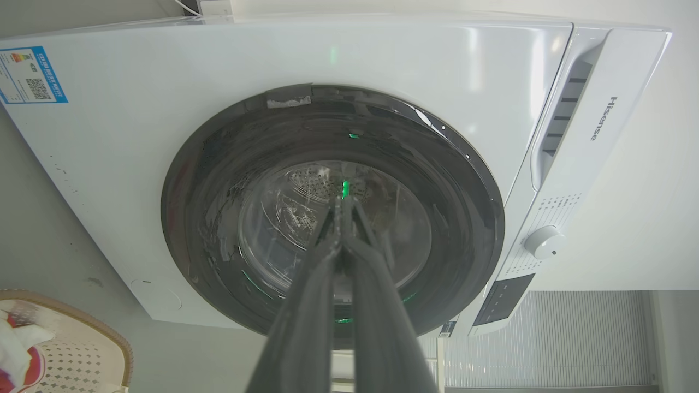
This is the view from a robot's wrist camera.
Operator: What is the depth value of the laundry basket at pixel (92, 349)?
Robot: roughly 0.391 meters
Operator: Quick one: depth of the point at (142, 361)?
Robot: roughly 0.607 meters
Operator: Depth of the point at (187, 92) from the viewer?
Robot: roughly 0.329 meters
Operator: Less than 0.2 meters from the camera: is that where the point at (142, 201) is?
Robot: no
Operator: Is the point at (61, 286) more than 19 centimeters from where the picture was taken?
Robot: yes
